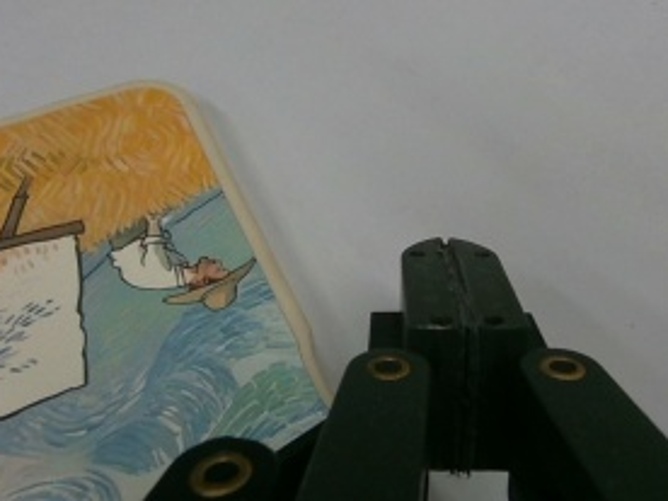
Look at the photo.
Q: Looking at this photo, is the spot at pixel (x=114, y=306) or the spot at pixel (x=490, y=453) farther from where the picture was taken?
A: I think the spot at pixel (x=114, y=306).
Q: Next, the distance between the spot at pixel (x=8, y=376) and the spot at pixel (x=18, y=335). [centimeters]
A: Looks like 0.9 cm.
Q: How much distance separates the camera from the spot at pixel (x=8, y=376) (centimeters)?
A: Roughly 12.3 cm from the viewpoint.
Q: Find the depth of the spot at pixel (x=85, y=35). [centimeters]
A: Close to 17.8 cm.
Q: need distance the spot at pixel (x=114, y=306) to the spot at pixel (x=584, y=335)
[centimeters]
A: It comes to 11.2 cm.
Q: Determine the distance from the spot at pixel (x=85, y=35) to the spot at pixel (x=630, y=107). [centimeters]
A: It comes to 17.7 cm.
Q: Is the spot at pixel (x=584, y=335) more than 20 cm from where the picture was taken?
A: No
